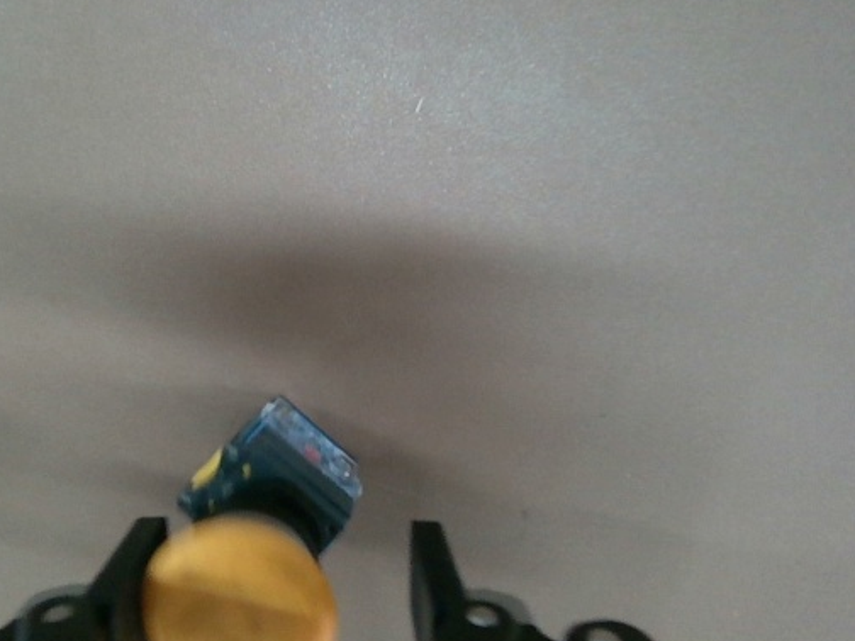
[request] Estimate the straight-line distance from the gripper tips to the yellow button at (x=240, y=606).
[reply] It measures 1.6 inches.
